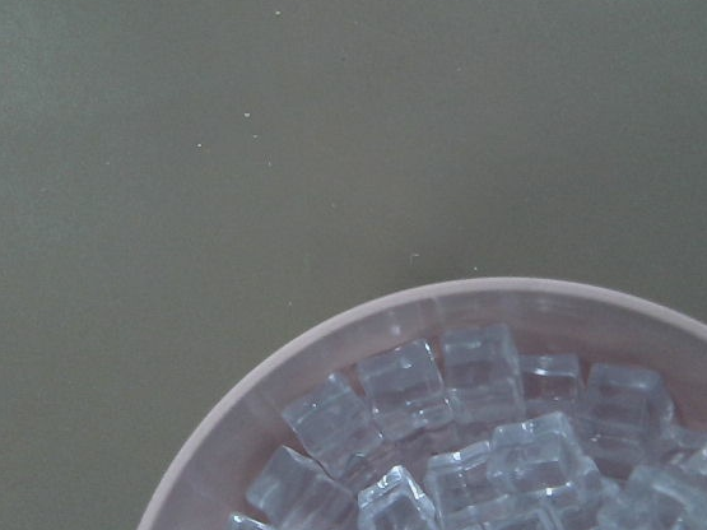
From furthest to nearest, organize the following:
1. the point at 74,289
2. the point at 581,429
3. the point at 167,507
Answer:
the point at 74,289 → the point at 581,429 → the point at 167,507

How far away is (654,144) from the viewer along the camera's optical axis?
240mm

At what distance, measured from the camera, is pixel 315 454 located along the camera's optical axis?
182 mm

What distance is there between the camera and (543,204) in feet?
0.794

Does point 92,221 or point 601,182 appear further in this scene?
point 92,221

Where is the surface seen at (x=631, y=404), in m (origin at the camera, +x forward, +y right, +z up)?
(0.172, 0.082, -0.041)

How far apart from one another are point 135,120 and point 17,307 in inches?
3.84

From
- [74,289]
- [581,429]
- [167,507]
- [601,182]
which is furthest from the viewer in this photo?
[74,289]

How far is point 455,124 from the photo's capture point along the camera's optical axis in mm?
251

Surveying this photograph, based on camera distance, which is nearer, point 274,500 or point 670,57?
point 274,500

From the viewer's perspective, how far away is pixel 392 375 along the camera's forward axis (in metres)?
0.184

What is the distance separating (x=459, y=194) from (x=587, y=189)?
52 mm

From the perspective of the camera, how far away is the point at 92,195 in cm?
26.6

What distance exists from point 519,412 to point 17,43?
27.4cm

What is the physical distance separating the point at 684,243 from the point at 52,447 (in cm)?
27.4

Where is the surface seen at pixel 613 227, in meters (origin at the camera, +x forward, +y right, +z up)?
(0.238, 0.105, 0.015)

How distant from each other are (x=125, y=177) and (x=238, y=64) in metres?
0.071

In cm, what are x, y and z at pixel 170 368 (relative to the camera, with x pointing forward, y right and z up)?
(25.1, -7.7, -4.4)

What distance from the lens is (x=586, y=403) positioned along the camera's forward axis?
0.585 ft

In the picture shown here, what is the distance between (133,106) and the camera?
27.0 centimetres

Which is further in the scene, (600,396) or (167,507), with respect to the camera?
(600,396)

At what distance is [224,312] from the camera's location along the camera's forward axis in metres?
0.251

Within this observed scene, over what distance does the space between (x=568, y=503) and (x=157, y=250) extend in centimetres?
18.8
